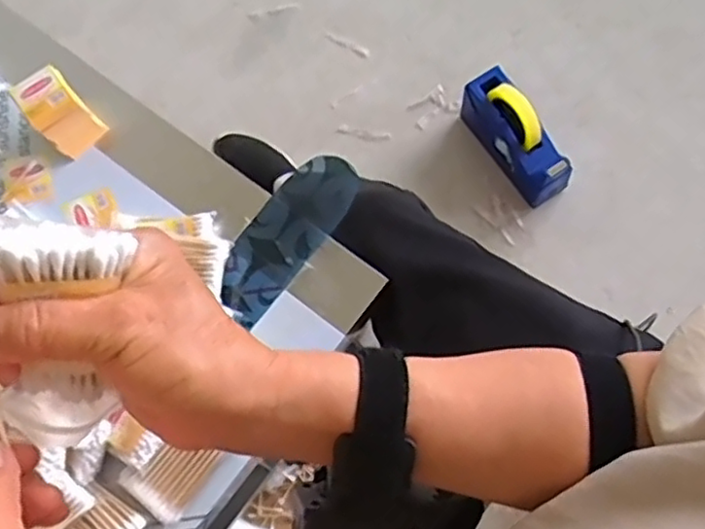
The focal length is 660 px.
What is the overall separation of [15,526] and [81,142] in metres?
0.422

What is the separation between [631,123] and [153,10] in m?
0.824

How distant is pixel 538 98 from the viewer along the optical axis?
110.7 centimetres

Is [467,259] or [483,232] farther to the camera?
[483,232]

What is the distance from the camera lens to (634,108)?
1.006 meters

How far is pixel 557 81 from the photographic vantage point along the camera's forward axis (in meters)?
1.078

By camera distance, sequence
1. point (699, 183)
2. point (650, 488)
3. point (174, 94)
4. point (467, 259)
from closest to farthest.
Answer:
point (650, 488)
point (467, 259)
point (699, 183)
point (174, 94)

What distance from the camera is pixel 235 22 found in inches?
45.49

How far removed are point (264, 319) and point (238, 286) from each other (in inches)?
1.45

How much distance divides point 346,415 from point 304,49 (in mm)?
970

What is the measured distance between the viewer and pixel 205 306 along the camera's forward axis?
0.898 feet

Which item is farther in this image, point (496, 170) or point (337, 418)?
point (496, 170)

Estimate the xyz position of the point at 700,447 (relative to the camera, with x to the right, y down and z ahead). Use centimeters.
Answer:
(13.2, 6.9, 23.7)

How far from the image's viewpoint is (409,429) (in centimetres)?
28.1

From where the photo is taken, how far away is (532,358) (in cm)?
30.6

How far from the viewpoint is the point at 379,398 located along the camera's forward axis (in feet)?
0.914

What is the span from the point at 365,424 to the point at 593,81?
0.925m

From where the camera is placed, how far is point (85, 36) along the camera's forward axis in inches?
45.72

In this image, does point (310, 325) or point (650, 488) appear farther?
point (310, 325)

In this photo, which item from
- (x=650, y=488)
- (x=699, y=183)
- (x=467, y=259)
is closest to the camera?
(x=650, y=488)

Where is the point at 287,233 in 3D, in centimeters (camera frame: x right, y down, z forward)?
(-5.3, -2.6, 56.1)

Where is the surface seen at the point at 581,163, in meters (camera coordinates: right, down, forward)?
(0.377, -0.166, 1.055)

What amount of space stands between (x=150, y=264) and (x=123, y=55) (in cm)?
99.4
